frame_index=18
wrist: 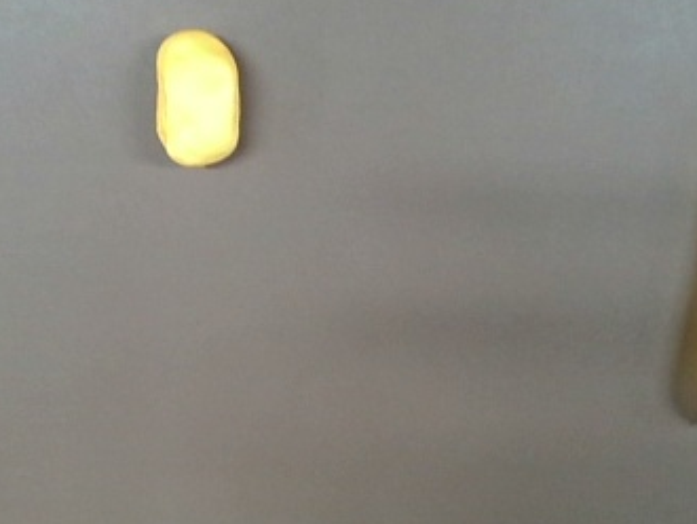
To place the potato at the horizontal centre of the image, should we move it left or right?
right
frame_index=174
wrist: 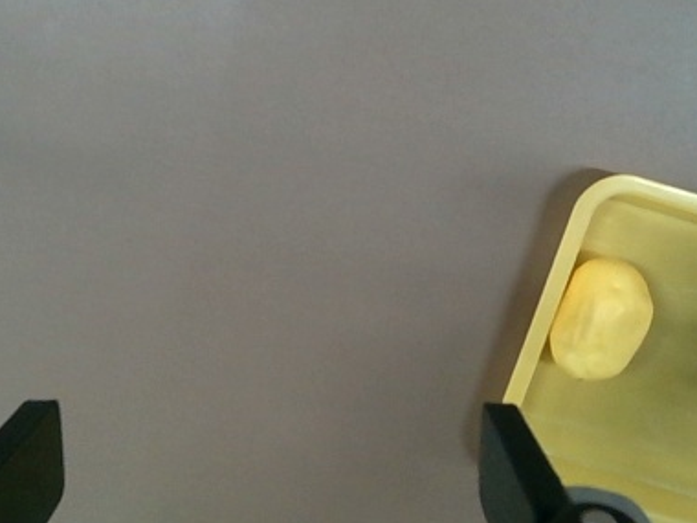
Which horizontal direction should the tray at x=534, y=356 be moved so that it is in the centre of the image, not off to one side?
left
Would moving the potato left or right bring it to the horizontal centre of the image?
left
